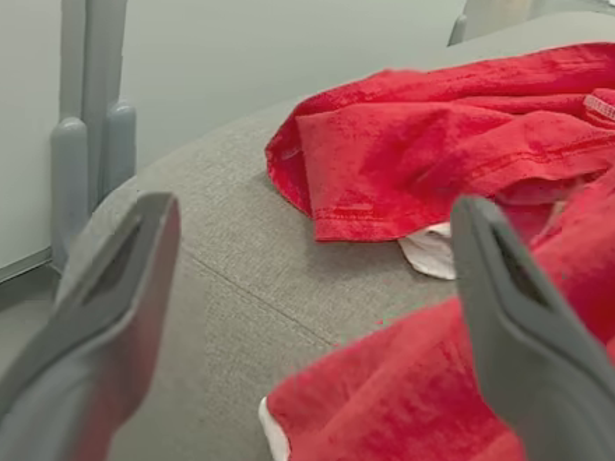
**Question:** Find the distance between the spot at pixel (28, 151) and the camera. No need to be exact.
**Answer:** 68 centimetres

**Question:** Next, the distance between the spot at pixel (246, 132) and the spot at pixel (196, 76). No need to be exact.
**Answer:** 36 centimetres

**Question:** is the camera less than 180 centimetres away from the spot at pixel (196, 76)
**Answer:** Yes

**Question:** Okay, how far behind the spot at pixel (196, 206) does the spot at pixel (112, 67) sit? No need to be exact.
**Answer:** 29 centimetres

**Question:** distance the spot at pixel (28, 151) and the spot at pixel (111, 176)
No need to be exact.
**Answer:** 12 centimetres

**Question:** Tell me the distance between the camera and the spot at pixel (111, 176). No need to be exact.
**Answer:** 78 centimetres

